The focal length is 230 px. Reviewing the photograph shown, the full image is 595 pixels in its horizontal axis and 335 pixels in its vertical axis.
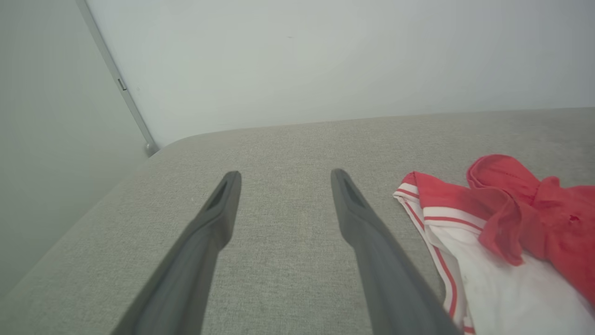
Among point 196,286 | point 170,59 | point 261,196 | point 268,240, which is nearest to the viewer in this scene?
point 196,286

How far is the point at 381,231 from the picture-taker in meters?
0.071

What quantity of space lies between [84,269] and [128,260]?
0.055 metres

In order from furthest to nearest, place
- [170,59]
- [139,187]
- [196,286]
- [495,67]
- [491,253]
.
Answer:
1. [170,59]
2. [495,67]
3. [139,187]
4. [491,253]
5. [196,286]

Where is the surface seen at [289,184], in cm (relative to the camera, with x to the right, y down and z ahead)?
(-1.0, 3.3, 30.9)

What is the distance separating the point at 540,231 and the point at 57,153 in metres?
0.854

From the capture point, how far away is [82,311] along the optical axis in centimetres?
20.2

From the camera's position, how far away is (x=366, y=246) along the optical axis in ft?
0.229

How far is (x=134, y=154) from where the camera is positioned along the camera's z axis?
29.98 inches

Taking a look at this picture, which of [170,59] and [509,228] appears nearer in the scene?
[509,228]

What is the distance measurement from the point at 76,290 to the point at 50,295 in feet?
0.108

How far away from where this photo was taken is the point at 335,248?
0.220 metres

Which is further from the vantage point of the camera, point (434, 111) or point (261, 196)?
point (434, 111)

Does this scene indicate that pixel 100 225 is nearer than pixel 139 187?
Yes

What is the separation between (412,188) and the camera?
245mm

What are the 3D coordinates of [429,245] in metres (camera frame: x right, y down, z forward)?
(0.123, 0.080, 0.209)

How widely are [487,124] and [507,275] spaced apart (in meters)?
0.309

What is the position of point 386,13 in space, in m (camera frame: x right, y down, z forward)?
(0.218, -0.355, 0.544)

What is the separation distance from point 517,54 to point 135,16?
1.019 m

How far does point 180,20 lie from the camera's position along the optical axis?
60.7 centimetres

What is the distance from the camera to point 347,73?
0.628 meters

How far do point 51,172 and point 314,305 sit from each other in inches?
27.40

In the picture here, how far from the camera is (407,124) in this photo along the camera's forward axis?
1.384ft
